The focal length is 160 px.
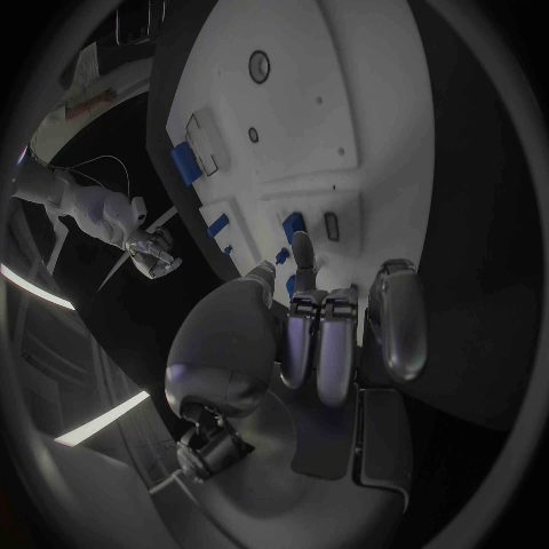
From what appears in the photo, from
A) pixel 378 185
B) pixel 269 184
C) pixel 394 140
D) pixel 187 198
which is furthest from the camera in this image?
pixel 187 198

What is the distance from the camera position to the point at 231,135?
0.473 ft

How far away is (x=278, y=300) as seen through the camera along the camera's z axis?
1.112ft

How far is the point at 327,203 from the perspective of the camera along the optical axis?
0.385ft

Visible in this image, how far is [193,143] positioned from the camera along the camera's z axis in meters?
0.170

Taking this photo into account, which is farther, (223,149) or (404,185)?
(223,149)

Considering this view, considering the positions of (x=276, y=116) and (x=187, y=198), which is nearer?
(x=276, y=116)

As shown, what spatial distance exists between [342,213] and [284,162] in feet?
0.197

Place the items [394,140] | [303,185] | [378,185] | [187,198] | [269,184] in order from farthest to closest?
1. [187,198]
2. [269,184]
3. [303,185]
4. [378,185]
5. [394,140]

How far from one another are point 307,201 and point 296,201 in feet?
0.038

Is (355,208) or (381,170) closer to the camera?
(381,170)

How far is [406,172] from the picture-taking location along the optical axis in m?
0.069

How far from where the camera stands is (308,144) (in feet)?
0.319

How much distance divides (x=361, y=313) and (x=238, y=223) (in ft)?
0.671

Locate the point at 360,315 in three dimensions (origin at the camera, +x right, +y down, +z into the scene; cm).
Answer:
(10.6, 4.0, 17.9)

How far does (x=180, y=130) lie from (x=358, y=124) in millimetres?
283

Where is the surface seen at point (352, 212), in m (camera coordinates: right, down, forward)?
(0.057, -0.039, 0.107)

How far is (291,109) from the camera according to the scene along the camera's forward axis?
0.283 feet

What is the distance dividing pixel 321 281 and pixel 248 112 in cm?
17.4

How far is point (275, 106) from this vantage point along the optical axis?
9.1cm

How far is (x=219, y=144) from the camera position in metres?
0.156

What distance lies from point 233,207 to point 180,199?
351mm

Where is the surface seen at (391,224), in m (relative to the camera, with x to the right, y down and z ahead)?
(0.086, -0.031, 0.097)
